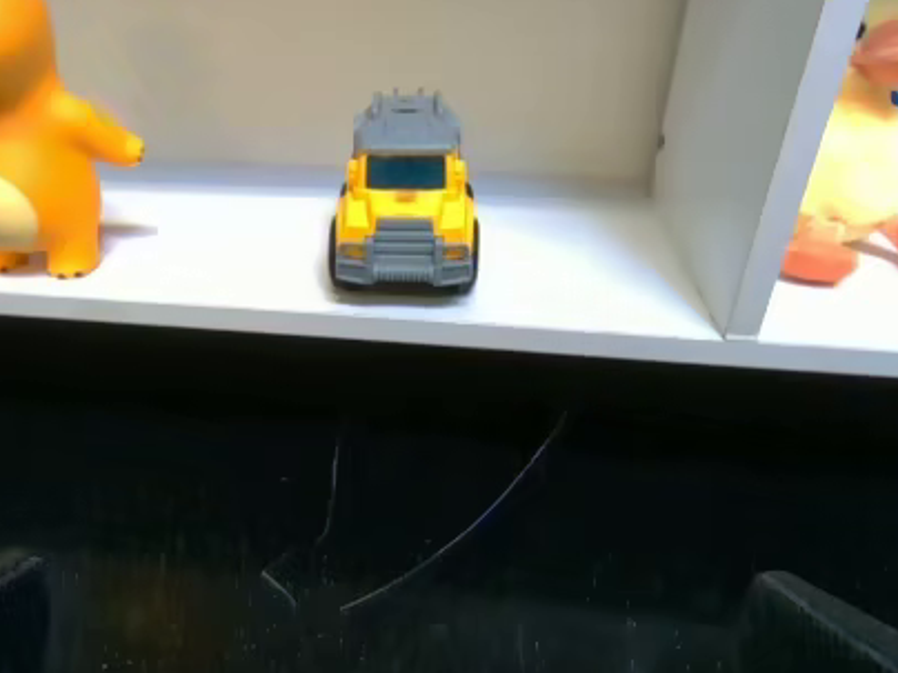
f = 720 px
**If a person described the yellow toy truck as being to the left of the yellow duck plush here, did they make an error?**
no

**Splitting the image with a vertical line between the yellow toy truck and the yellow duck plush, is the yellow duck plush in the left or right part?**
right

